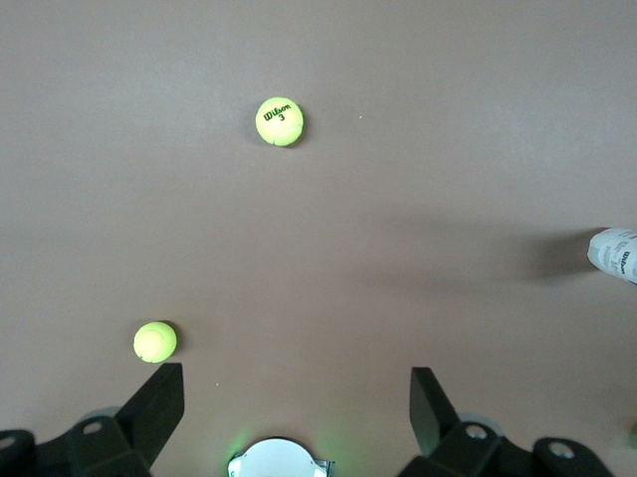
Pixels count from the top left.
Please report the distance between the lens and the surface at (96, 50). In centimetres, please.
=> About 57.9 centimetres
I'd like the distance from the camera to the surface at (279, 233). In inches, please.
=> About 25.2 inches
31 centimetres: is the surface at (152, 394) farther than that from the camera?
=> No
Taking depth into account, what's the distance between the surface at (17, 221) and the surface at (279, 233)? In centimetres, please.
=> About 43.9 centimetres
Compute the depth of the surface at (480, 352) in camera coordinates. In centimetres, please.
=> About 68.5 centimetres
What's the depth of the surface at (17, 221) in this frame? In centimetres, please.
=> About 64.0 centimetres
